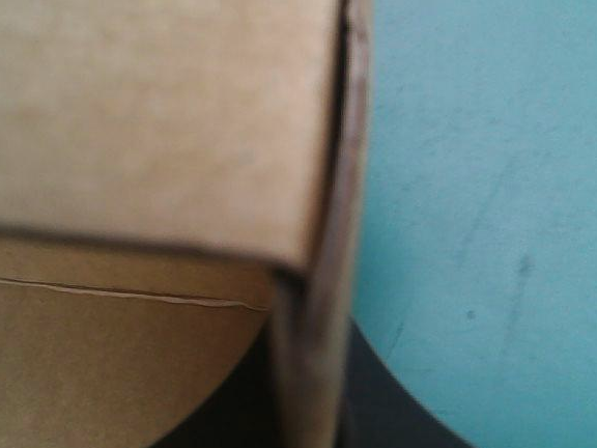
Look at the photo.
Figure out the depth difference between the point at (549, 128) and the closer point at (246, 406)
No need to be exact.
180 mm
